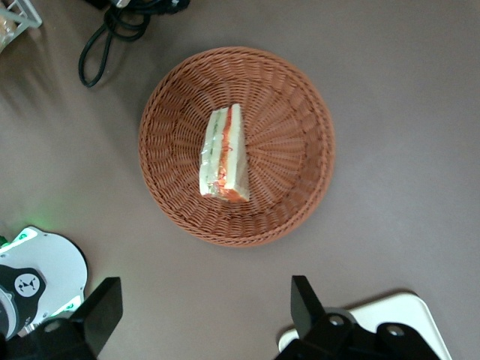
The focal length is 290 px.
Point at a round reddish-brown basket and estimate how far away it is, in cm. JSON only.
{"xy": [289, 150], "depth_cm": 45.6}
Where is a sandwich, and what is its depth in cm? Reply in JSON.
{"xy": [223, 154], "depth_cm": 39.2}
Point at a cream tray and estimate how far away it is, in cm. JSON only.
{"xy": [409, 307], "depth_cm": 48.7}
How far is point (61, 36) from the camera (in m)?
0.50
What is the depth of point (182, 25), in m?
0.46
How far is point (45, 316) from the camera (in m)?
0.50
